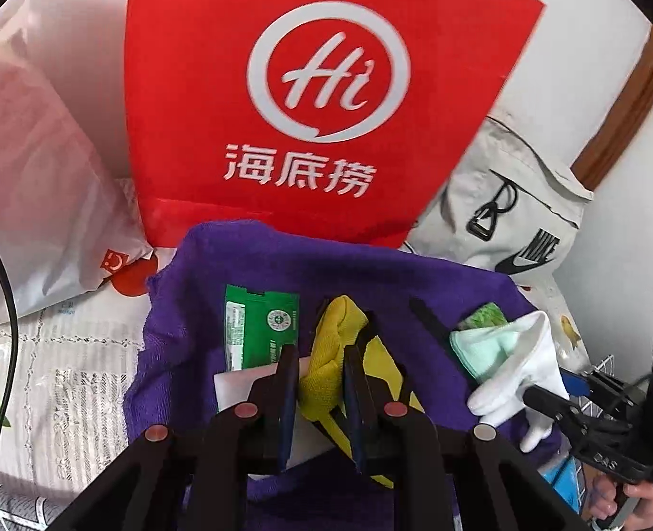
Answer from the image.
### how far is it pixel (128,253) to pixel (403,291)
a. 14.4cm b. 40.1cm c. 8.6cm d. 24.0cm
d

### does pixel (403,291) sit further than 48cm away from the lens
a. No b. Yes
a

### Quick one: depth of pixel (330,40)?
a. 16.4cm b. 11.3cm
b

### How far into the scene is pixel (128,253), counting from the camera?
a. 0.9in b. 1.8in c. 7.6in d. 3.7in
c

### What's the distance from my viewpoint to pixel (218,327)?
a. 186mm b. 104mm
a

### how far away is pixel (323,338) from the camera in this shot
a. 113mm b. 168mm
a

